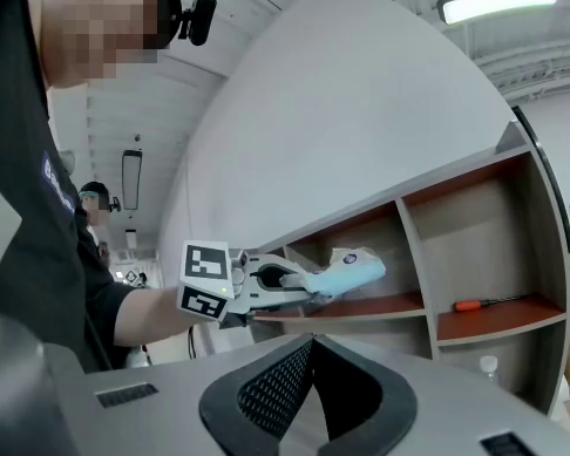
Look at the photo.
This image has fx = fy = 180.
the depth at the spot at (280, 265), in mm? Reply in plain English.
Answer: In camera coordinates, the spot at (280, 265) has a depth of 291 millimeters.
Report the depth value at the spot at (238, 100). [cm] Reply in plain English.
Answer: The spot at (238, 100) sits 100.9 centimeters from the camera.
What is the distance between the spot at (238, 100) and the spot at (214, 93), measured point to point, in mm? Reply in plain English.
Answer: As the crow flies, the spot at (238, 100) to the spot at (214, 93) is 656 millimeters.
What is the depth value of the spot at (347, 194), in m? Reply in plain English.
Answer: The depth of the spot at (347, 194) is 0.483 meters.
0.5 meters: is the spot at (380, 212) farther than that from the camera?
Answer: no
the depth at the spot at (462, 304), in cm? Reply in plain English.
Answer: Looking through the camera, the spot at (462, 304) is about 23.8 centimeters away.
